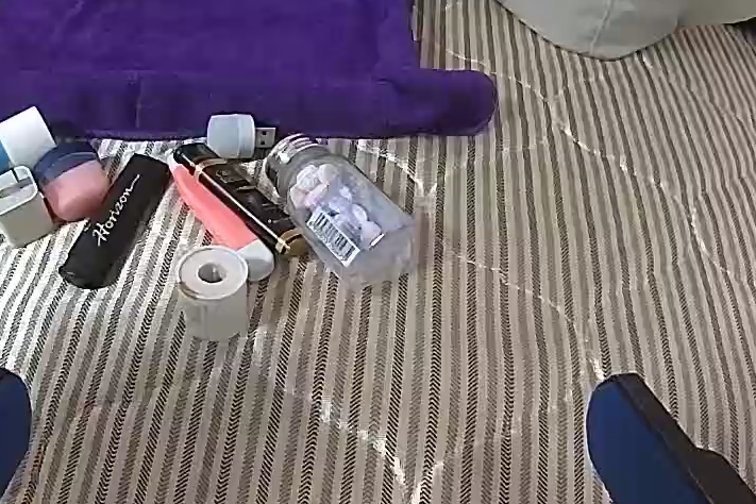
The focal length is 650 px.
1. Considering only width, is the small white roll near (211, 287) too wide to pass between fingers opened to 6 cm?
no
2. To be centred horizontally in the shot, must the small white roll move to the right or to the left?
right
